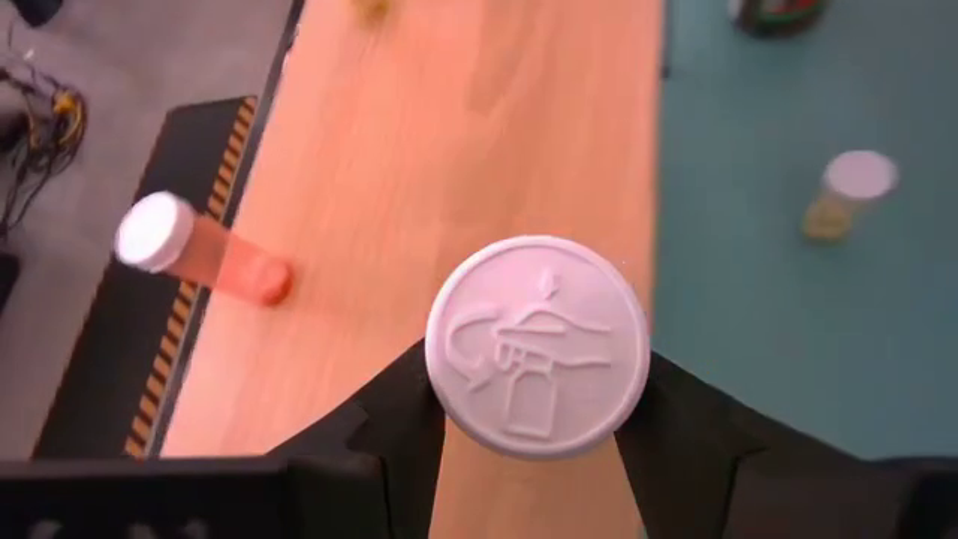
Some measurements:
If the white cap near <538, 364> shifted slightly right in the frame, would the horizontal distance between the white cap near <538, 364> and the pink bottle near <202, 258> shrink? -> No
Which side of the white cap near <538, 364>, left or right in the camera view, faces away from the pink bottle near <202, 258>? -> Right
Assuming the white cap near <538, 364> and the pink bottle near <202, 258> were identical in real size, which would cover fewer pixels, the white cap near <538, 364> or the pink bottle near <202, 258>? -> The pink bottle
